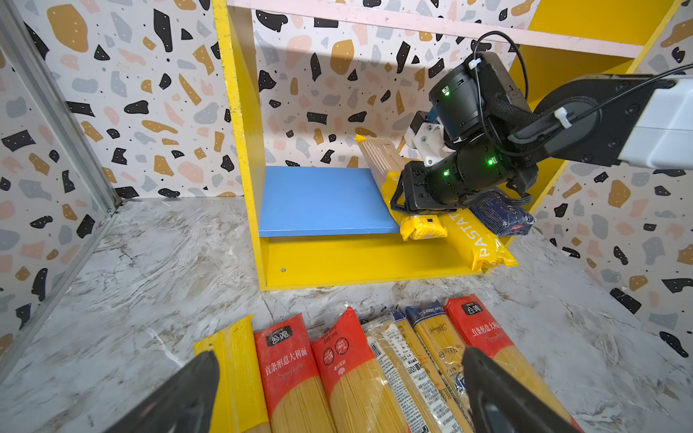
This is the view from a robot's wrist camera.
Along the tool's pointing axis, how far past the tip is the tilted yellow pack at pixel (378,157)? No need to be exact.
~0.44 m
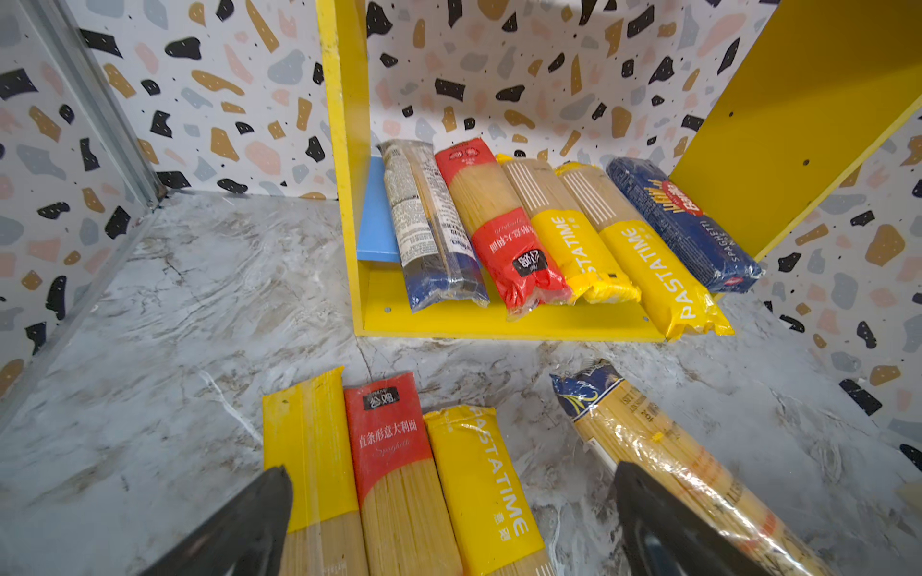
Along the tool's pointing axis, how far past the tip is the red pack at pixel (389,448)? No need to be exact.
~0.17 m
